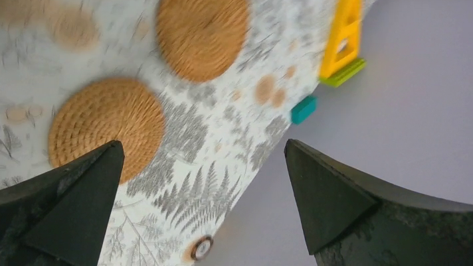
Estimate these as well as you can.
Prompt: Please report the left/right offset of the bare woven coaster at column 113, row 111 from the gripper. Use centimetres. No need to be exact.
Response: 7cm to the left.

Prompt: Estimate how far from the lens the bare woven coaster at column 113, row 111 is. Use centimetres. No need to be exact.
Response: 22cm.

